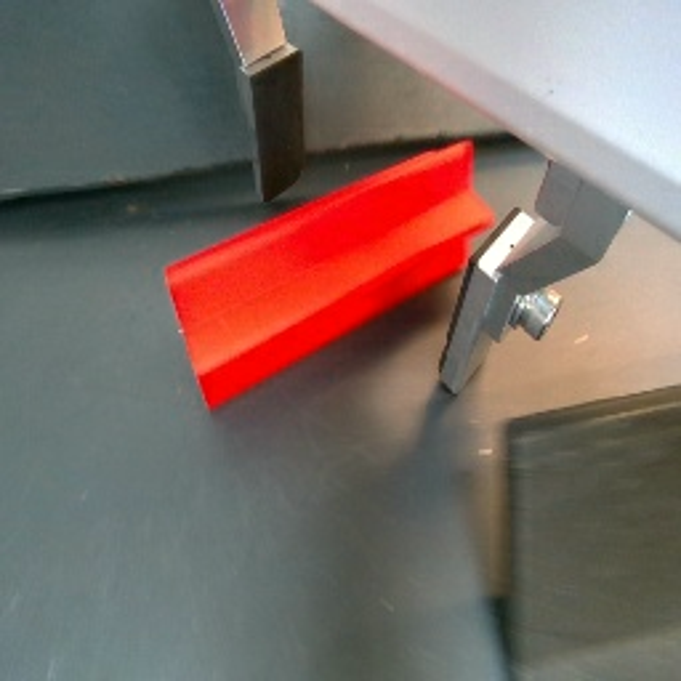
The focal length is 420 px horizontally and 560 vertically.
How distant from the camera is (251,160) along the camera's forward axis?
0.570 feet

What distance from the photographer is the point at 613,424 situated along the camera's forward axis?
0.083 meters

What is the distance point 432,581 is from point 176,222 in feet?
0.451

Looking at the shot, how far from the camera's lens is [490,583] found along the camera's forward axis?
0.339 ft

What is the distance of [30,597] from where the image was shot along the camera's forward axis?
0.334 feet

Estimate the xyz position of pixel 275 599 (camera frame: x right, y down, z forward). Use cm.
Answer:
(-1.4, 4.7, 10.2)

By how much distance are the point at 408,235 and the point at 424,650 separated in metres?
0.089

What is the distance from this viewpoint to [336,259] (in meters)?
0.130

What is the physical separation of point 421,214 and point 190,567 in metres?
0.105

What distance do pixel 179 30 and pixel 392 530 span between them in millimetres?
162

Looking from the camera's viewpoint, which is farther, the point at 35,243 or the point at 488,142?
the point at 488,142

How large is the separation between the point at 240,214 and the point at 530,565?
0.457 ft

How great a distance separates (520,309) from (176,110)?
0.142 meters

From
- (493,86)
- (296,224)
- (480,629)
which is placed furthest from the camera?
(296,224)

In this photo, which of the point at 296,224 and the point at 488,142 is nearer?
the point at 296,224

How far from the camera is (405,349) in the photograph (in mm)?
139

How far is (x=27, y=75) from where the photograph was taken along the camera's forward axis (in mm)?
161

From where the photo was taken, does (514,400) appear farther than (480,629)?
Yes

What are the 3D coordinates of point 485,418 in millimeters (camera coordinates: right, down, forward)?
(46, 17, 126)

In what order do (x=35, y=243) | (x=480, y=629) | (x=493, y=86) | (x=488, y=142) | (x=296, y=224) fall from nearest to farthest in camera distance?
(x=493, y=86)
(x=480, y=629)
(x=296, y=224)
(x=35, y=243)
(x=488, y=142)

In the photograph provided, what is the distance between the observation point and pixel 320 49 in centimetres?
17.2

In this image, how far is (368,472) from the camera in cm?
11.8

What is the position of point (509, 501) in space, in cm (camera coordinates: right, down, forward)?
(3.6, 2.4, 8.5)
